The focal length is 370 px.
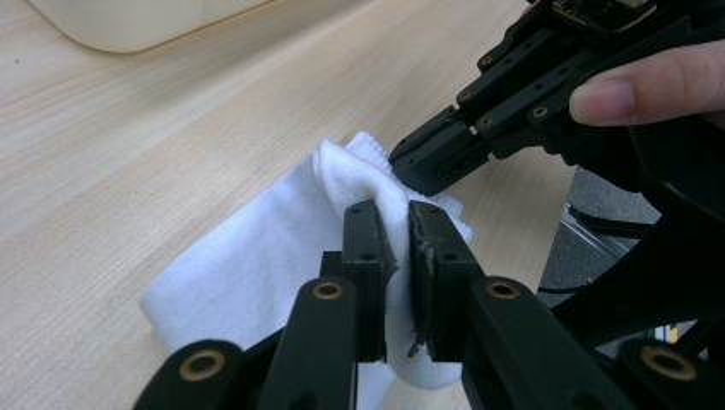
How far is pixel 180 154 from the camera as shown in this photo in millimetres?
166

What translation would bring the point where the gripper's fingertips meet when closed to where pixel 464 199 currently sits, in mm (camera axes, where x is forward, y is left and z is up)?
(102, -50, 11)

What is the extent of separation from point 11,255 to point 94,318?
3.6cm

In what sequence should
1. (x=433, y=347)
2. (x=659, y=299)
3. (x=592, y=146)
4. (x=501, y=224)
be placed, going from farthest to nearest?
(x=659, y=299) → (x=501, y=224) → (x=592, y=146) → (x=433, y=347)

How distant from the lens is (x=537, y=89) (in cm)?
15.2

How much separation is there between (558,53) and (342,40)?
13.4 centimetres

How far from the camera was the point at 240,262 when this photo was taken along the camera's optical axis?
5.40 inches

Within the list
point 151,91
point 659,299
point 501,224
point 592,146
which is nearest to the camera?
point 592,146

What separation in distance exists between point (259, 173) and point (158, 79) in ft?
0.224

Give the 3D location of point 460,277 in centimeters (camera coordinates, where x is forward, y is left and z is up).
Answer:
(6.7, -1.8, -1.3)

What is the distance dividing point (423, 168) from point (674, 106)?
0.092 meters

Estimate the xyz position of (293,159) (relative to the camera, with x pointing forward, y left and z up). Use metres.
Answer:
(0.187, 0.035, 0.023)

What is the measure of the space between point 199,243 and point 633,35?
0.174 meters

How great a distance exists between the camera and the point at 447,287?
0.068 metres

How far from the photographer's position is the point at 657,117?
0.125 metres

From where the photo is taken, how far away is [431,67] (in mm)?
266

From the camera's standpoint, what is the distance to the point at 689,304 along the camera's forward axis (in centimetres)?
31.0

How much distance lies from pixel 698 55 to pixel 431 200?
11.2 cm

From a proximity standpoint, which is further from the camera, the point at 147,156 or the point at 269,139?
the point at 269,139

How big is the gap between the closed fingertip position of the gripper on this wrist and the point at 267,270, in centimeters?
5.8

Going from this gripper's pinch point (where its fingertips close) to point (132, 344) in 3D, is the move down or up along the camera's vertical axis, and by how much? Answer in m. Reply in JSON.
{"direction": "down", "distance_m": 0.041}

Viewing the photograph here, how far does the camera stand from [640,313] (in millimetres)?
340

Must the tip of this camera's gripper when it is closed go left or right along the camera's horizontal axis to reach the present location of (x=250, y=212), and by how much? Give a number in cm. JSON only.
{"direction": "left", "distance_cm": 5.8}

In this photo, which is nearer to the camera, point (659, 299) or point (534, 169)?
point (534, 169)

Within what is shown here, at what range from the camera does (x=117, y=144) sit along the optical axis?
0.157 m

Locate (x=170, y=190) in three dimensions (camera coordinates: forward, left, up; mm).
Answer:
(157, 82, 6)

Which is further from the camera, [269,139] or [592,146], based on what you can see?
[269,139]
